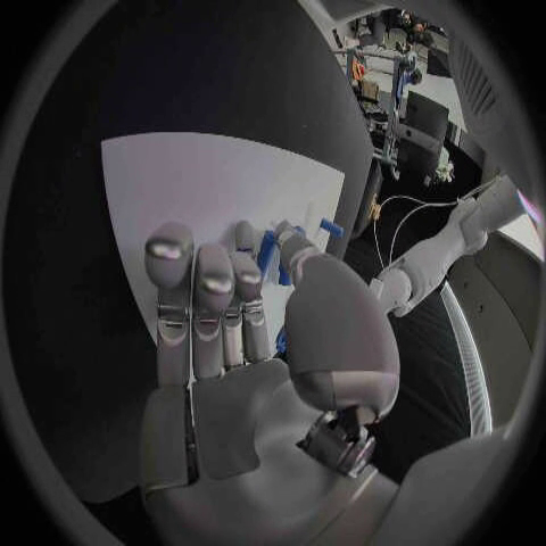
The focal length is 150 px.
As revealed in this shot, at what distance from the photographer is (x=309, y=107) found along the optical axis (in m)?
0.145

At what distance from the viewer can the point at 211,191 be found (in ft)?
0.347

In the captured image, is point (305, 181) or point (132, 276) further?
point (305, 181)

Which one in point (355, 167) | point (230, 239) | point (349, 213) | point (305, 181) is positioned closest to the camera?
point (230, 239)

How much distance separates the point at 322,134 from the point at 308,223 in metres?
0.116

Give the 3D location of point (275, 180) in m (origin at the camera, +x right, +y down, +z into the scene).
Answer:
(0.007, -0.078, 0.152)

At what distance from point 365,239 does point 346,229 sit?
8.293 ft

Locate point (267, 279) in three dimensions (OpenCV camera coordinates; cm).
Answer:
(-0.1, 0.8, 21.6)

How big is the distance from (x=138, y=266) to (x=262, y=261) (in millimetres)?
117

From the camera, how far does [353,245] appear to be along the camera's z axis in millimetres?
2164

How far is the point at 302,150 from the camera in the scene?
16.7 centimetres

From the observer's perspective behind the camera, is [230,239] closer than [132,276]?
No

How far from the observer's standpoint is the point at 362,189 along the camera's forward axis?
0.516 metres

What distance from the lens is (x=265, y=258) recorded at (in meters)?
0.165

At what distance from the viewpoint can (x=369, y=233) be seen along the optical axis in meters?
2.504

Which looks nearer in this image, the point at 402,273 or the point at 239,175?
the point at 239,175

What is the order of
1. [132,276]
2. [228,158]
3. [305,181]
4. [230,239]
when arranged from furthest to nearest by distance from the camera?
[305,181] > [230,239] > [228,158] > [132,276]

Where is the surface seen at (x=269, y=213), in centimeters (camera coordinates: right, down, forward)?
(0.0, -5.2, 16.4)

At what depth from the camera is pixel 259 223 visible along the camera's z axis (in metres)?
0.160

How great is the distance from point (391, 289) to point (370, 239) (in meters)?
2.792

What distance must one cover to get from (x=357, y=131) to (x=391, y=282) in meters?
0.316

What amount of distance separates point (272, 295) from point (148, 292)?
0.182 meters

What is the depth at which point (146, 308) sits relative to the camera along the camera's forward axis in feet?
0.317
